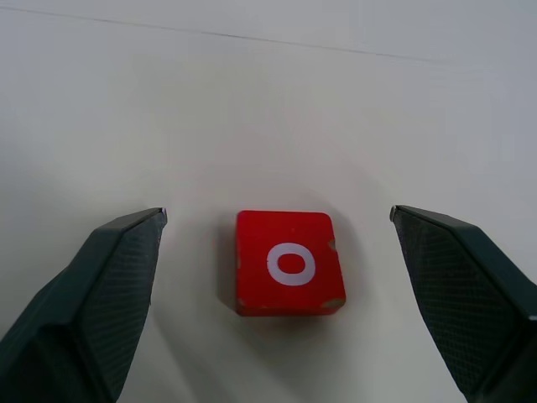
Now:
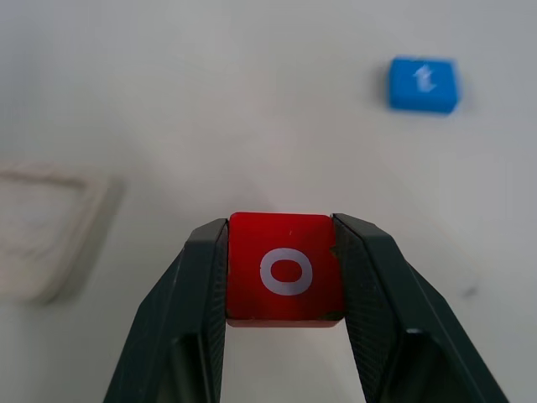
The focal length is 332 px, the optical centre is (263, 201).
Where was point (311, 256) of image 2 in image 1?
moved
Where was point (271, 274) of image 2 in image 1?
moved
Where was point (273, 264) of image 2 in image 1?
moved
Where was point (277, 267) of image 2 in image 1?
moved
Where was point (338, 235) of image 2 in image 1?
on the gripper
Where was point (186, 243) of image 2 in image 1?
on the gripper
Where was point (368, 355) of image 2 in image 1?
on the gripper
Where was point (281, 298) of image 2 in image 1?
moved
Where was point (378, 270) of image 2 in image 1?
on the gripper
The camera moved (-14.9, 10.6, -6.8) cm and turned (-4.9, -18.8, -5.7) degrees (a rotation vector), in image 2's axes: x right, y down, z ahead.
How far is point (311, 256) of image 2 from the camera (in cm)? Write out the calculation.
In image 1: it moved, so can't triangulate
Estimated depth ≈ 9.4 cm
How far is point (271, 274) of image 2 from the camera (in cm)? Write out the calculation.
In image 1: it moved, so can't triangulate
Estimated depth ≈ 9.2 cm
